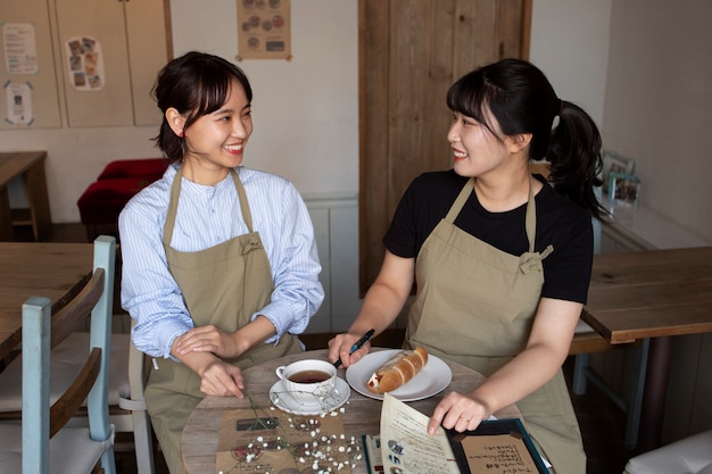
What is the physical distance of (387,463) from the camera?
1233mm

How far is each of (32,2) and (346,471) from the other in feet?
16.1

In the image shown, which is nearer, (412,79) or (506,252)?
(506,252)

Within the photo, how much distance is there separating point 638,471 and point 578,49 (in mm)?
2245

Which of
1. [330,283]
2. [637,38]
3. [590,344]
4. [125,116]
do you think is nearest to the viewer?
[590,344]

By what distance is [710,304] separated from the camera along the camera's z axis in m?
2.11

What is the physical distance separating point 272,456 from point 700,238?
2.01 meters

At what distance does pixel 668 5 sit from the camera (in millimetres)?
2861

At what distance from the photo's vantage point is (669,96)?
2.85 metres

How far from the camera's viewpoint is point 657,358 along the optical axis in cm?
244

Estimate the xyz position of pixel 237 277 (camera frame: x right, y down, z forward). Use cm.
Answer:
(-30, 10, 182)

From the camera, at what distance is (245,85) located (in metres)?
1.79

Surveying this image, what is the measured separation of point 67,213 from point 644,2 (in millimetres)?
4294

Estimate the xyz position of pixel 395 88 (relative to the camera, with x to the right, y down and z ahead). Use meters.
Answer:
(0.19, -0.71, 3.50)

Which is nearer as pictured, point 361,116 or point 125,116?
point 361,116

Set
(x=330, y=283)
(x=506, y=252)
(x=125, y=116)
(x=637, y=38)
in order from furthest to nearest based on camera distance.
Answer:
(x=125, y=116) > (x=330, y=283) > (x=637, y=38) > (x=506, y=252)

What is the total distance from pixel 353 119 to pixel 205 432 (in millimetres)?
2333

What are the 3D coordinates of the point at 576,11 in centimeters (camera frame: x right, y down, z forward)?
(102, -104, 339)

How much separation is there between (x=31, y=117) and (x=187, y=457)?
15.4ft

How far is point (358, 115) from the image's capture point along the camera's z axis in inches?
137

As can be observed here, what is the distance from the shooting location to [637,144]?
311 cm

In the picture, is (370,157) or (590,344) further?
(370,157)

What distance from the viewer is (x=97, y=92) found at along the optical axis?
535 cm
